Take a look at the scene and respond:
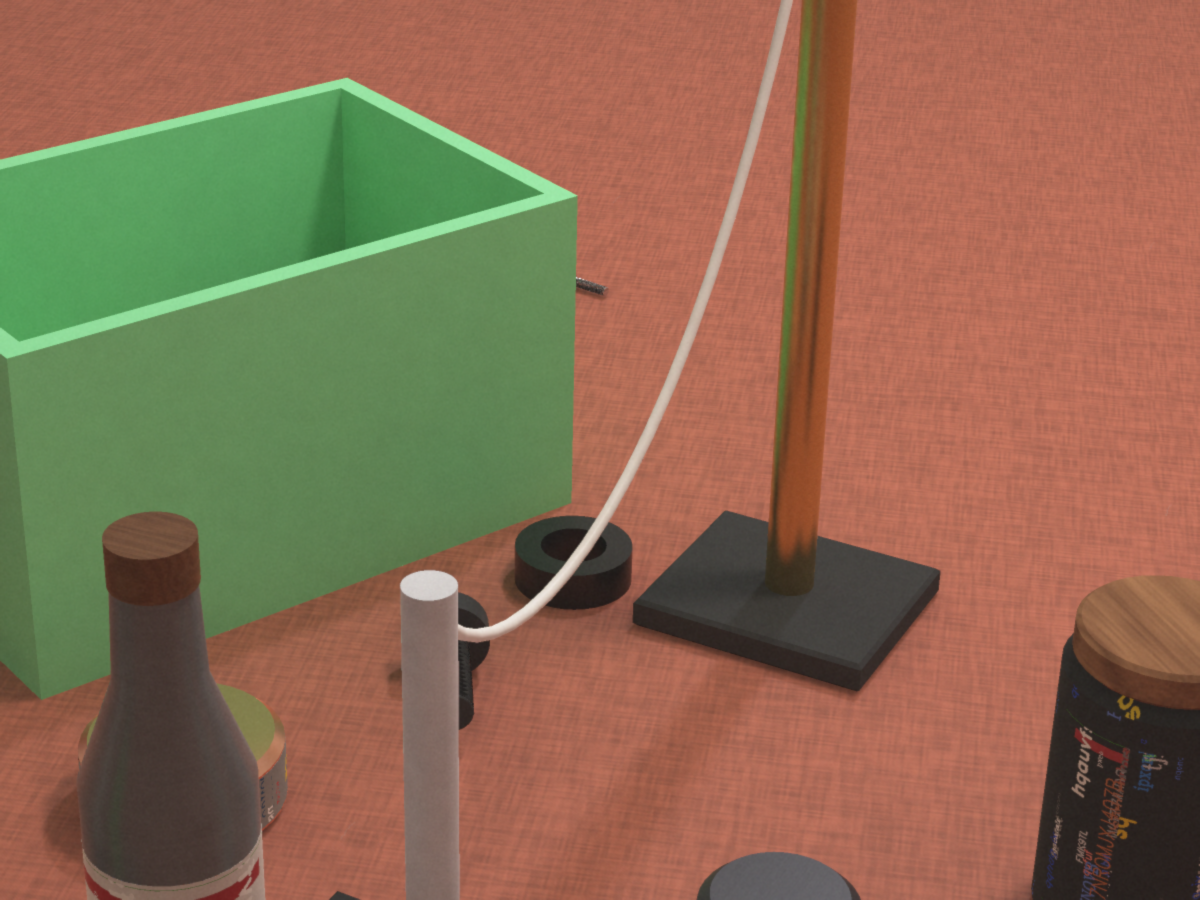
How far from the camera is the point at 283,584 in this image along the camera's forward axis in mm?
1176

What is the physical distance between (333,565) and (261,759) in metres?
0.19

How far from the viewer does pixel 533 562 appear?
3.900 feet

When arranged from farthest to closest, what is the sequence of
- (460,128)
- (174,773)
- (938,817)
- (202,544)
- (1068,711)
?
1. (460,128)
2. (202,544)
3. (938,817)
4. (1068,711)
5. (174,773)

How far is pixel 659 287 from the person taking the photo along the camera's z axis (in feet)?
4.96

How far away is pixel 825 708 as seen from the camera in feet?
3.67

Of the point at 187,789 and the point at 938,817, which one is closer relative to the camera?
the point at 187,789

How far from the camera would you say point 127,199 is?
126.3 centimetres

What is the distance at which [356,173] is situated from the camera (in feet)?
4.37

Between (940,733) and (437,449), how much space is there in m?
0.28

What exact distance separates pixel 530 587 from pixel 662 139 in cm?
61.1

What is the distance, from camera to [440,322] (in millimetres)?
1174

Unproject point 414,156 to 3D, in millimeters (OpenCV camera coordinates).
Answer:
(-95, -151, 1282)

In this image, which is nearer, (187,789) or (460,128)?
(187,789)

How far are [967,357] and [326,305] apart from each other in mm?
458

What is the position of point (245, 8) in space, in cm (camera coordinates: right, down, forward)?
(-27.8, -34.6, 195.5)

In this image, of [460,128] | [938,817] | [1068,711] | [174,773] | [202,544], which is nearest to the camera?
[174,773]

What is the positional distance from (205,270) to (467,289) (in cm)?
19.8

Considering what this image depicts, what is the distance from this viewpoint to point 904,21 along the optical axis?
1964mm

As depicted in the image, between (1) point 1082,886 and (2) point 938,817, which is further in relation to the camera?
(2) point 938,817

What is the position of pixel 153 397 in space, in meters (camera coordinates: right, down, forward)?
(-0.195, -0.023, 1.085)

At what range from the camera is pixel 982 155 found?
1.72m

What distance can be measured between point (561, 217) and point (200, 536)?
0.23 metres
